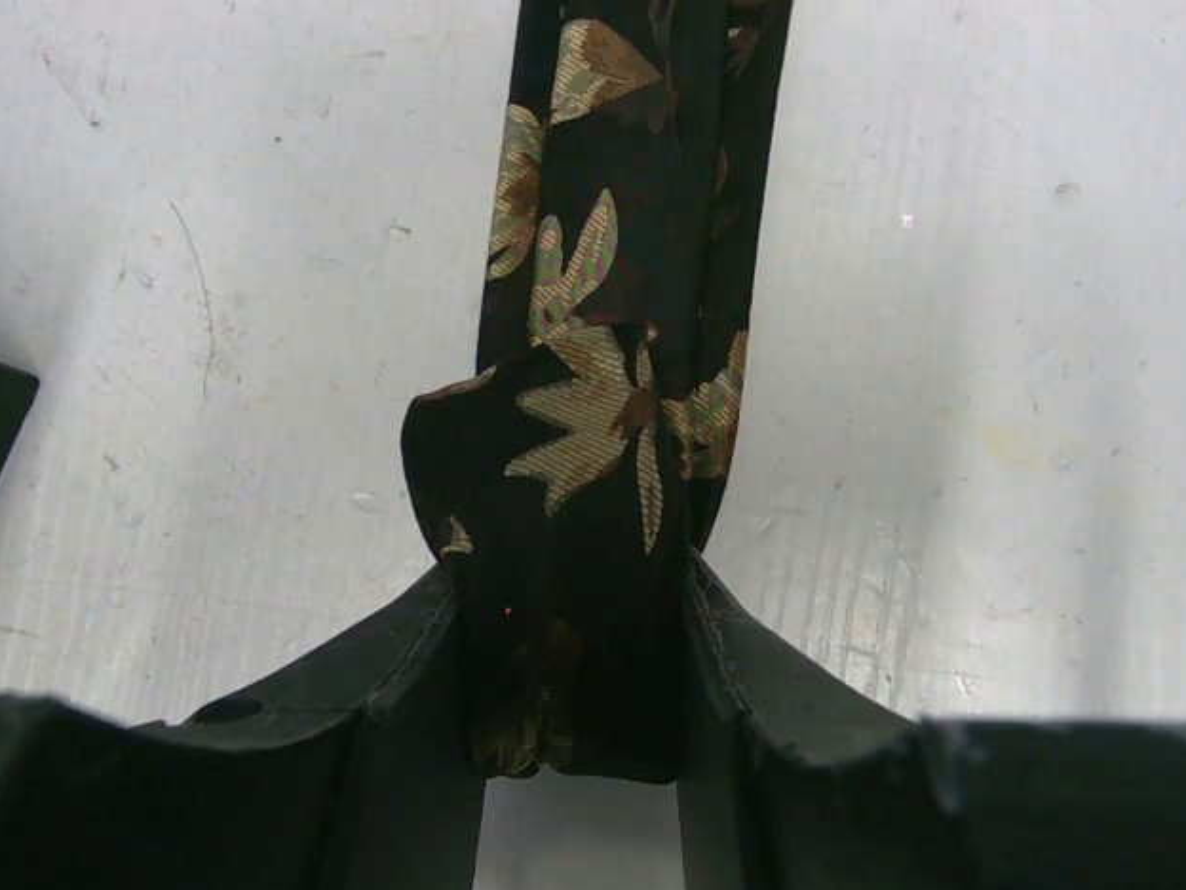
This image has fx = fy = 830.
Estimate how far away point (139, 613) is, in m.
0.15
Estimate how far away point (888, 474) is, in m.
0.15
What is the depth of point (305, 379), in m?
0.16
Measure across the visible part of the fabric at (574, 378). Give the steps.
Physical size ≈ 4.9 cm
Opposite edges: (478, 364), (737, 402)
Apparent size = √((737 - 478)² + (402 - 364)²) = 262 px
